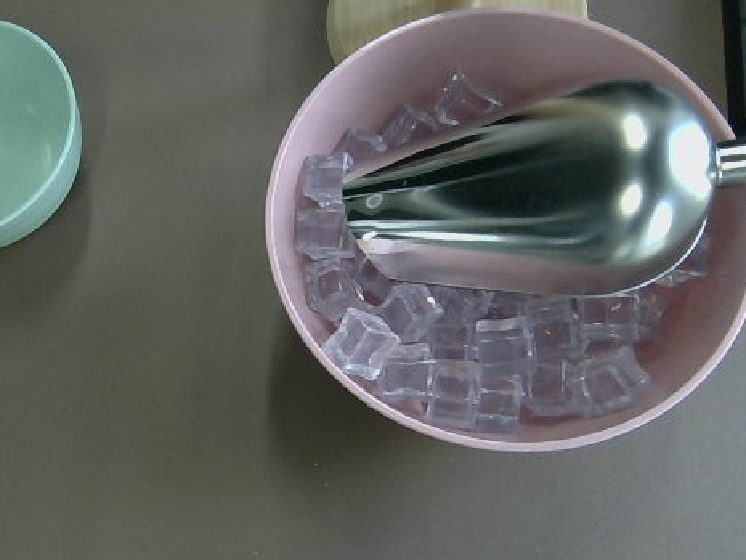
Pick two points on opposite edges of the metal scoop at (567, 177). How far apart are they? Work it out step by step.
Actual size: about 8.2 cm
Edges: (544, 102), (603, 293)
Apparent size = sqrt((603 - 544)^2 + (293 - 102)^2) = 200 px
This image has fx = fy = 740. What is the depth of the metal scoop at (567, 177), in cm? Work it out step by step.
Depth = focal length * actual size / apparent size = 740 * 8.2 / 200 = 30.3 cm
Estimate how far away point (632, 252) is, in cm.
29.2
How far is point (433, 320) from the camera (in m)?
0.334
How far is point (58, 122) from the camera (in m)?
0.425
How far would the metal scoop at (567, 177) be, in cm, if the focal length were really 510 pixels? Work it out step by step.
Depth = focal length * actual size / apparent size = 510 * 8.2 / 200 = 20.9 cm
